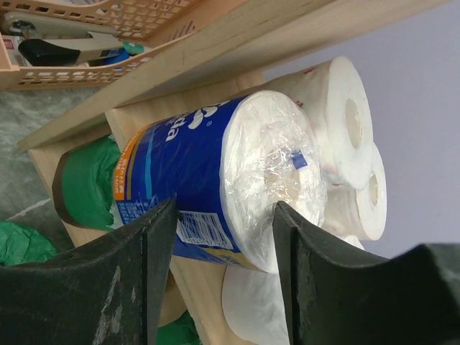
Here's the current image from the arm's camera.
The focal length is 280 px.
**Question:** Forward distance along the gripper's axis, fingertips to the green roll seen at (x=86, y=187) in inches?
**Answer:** 3.3

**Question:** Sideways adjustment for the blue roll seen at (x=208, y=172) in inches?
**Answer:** 0.4 to the left

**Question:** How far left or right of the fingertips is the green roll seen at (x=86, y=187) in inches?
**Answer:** 5.8 to the left

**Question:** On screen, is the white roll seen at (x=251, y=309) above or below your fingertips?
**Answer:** below

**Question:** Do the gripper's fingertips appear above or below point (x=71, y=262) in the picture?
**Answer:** above

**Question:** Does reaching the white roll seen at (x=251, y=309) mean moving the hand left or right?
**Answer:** right

